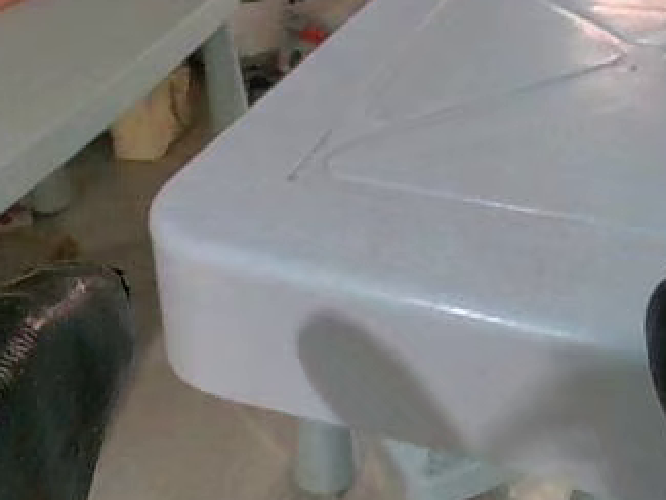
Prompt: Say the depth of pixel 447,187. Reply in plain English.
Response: The estimated depth of pixel 447,187 from the camera is 0.190 m.

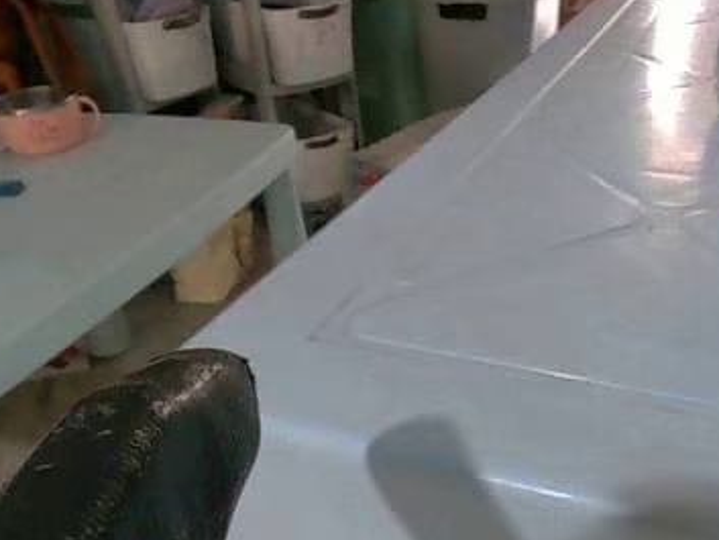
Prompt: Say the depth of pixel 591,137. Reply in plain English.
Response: The estimated depth of pixel 591,137 from the camera is 0.327 m.

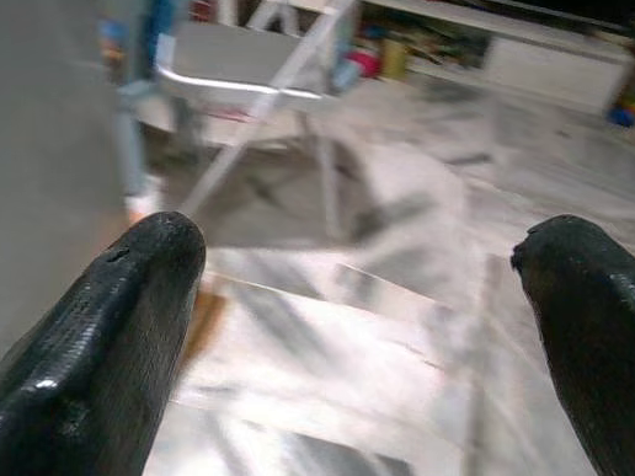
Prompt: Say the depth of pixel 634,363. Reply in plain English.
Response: The estimated depth of pixel 634,363 from the camera is 0.068 m.

